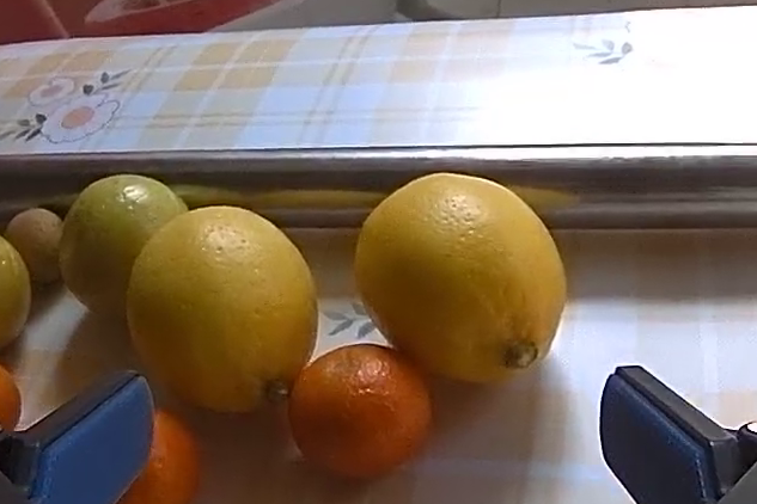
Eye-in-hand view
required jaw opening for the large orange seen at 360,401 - 3.6 centimetres
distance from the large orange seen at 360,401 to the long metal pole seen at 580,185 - 10.4 centimetres
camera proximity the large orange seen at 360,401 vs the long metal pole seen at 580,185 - the large orange
